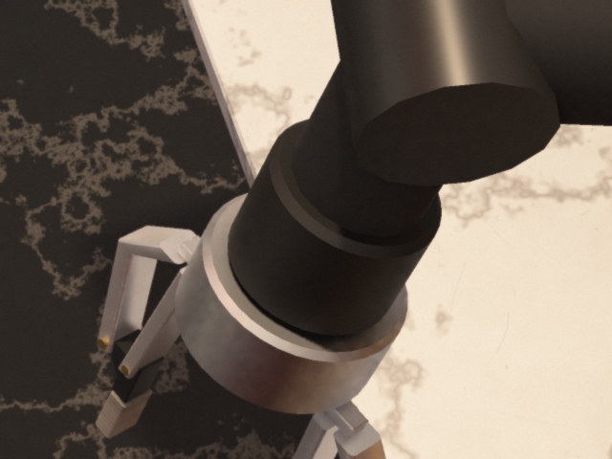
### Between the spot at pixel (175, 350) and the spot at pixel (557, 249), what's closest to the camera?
the spot at pixel (557, 249)

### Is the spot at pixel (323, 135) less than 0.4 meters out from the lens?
no

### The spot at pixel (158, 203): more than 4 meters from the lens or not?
no

